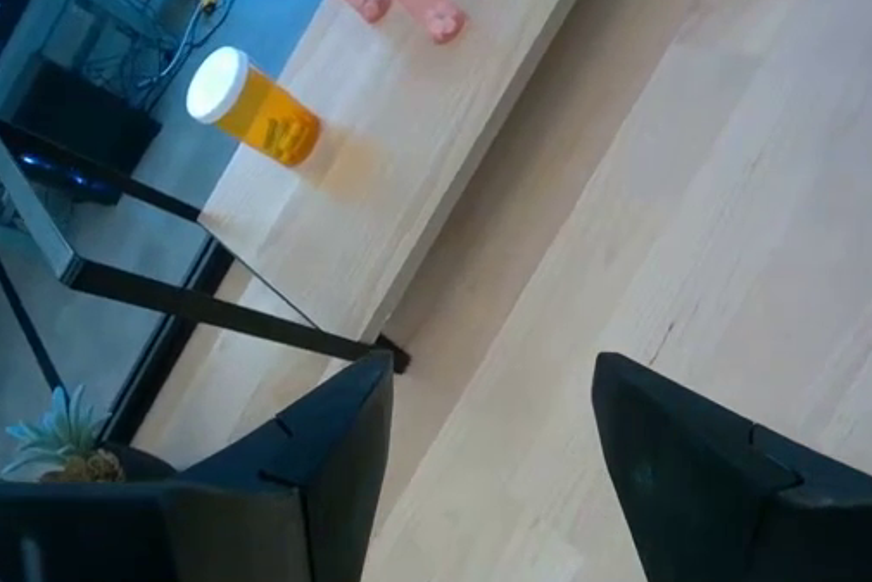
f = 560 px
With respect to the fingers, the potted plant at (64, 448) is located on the left.
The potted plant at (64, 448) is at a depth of thirty-four centimetres.
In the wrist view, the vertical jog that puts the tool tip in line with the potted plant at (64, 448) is fifteen centimetres down.
